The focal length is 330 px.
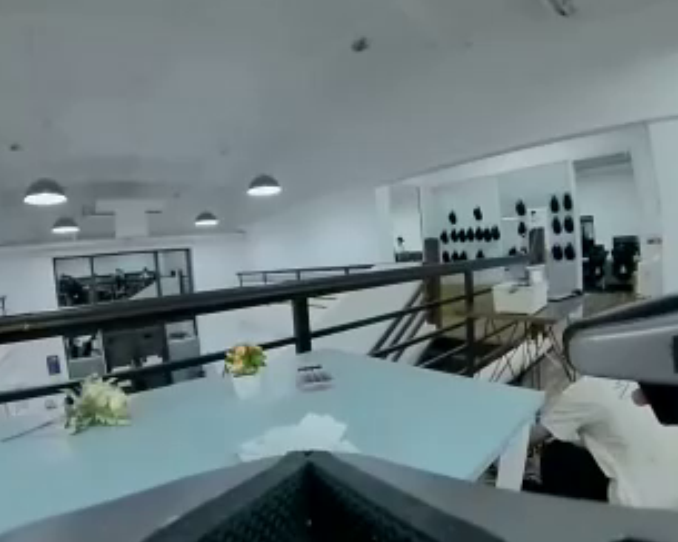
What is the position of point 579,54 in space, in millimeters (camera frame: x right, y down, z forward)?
(2454, -2169, 2714)

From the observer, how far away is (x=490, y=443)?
538 mm

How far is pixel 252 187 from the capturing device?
469.7 cm

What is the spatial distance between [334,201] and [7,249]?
6157 mm

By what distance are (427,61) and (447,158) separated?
1221mm

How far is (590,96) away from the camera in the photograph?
276.6cm

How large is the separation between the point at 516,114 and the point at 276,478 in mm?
4131

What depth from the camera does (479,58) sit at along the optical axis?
334.0 cm

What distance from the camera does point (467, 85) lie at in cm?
349.7

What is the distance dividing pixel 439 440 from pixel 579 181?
6.203 meters

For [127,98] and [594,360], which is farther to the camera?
[127,98]

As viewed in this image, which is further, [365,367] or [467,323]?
[467,323]

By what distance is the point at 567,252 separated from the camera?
4.781 meters

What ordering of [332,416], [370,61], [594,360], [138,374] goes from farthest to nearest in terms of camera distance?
[370,61], [138,374], [332,416], [594,360]

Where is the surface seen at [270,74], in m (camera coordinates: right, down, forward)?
(-0.786, -2.383, 3.659)

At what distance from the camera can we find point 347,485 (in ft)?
0.269

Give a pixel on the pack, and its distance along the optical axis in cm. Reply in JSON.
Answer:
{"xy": [303, 434], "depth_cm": 55.4}

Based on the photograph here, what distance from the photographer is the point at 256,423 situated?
65.5cm
